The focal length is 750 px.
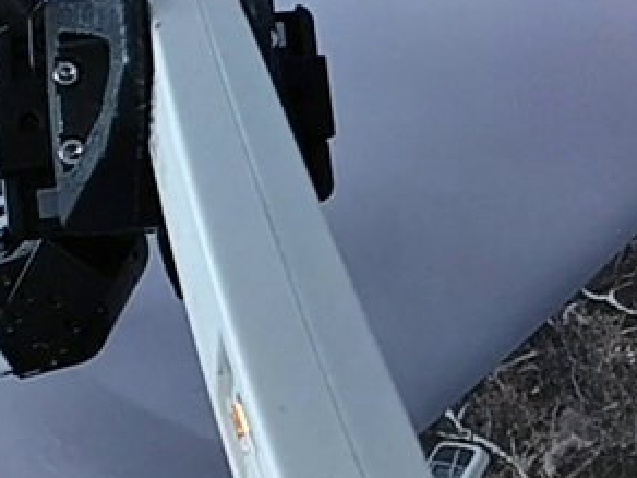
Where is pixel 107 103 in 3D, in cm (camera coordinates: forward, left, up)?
(15.2, 4.5, 2.8)

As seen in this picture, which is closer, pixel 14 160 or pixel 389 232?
pixel 14 160

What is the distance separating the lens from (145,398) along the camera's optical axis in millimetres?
633

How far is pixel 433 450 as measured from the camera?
61.1 centimetres

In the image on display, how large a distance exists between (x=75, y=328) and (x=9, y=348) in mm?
37

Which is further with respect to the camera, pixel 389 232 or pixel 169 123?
pixel 389 232

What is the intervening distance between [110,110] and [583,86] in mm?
576

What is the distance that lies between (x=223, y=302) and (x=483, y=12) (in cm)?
56.8

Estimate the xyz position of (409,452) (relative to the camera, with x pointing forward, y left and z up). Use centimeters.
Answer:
(8.7, -1.1, -2.6)

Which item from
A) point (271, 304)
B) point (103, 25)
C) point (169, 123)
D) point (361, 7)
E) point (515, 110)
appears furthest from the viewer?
point (515, 110)

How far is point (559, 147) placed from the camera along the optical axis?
25.60 inches

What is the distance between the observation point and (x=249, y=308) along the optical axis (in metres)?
0.098

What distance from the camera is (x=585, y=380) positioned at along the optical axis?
1.774ft

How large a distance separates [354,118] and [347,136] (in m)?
0.015

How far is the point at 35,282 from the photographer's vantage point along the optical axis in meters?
0.302

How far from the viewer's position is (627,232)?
26.90 inches

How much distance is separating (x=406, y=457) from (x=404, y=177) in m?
0.555

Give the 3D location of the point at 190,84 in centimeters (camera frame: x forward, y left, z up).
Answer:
(12.5, 2.2, 2.6)

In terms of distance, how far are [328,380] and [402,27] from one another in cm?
54.7

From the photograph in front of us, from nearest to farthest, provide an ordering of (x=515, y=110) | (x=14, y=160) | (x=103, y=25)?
(x=103, y=25), (x=14, y=160), (x=515, y=110)

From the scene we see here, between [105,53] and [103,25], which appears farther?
[105,53]

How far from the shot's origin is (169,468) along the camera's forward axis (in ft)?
2.146

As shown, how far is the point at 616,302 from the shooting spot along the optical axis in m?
0.582
